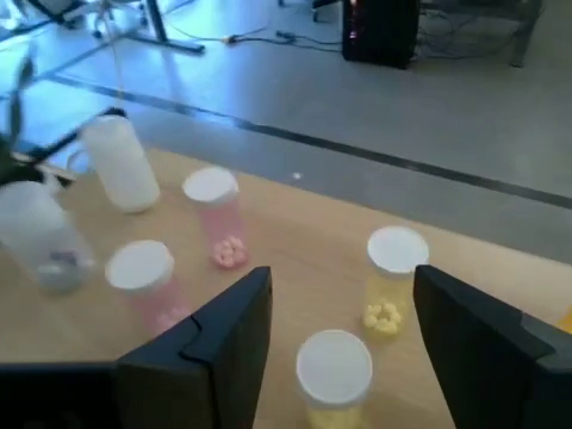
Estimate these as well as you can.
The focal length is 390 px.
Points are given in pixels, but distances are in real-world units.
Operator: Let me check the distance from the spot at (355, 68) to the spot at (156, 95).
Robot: About 4.3 feet, straight-line.
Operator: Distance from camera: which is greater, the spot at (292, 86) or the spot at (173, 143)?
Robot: The more distant is the spot at (292, 86).
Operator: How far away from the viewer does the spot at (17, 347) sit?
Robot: About 0.7 feet from the camera.
